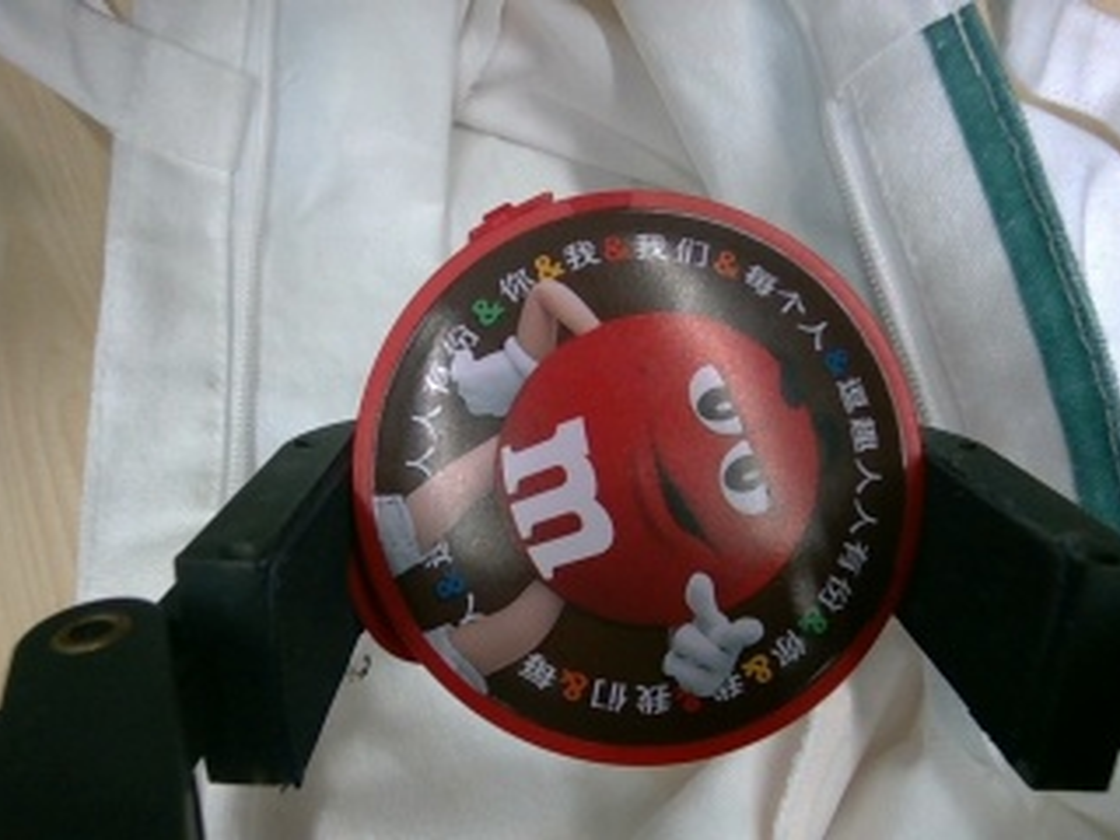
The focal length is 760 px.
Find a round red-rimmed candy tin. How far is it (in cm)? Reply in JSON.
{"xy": [642, 470], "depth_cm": 7.3}
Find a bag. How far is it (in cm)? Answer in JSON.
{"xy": [327, 127], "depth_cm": 20.3}
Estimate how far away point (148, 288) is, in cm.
17.9
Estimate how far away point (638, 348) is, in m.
0.073
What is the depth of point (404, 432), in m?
0.074
